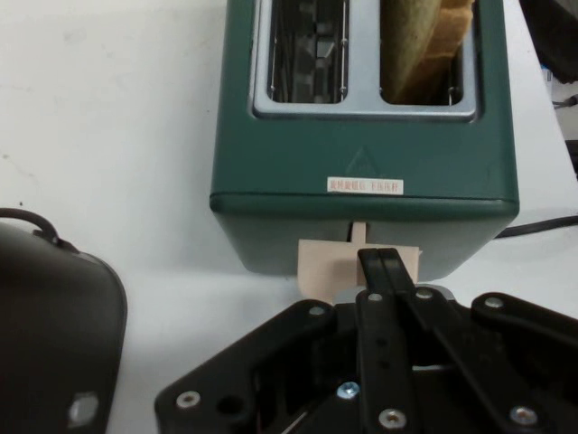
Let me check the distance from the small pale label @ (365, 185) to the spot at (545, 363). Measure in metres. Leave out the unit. 0.102
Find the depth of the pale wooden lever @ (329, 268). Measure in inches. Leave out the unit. 8.8
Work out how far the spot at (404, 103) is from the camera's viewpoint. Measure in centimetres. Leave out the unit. 27.7
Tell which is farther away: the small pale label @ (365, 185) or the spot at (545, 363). small pale label @ (365, 185)
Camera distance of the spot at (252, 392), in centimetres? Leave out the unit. 11.1
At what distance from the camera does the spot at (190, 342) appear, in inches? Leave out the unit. 13.9
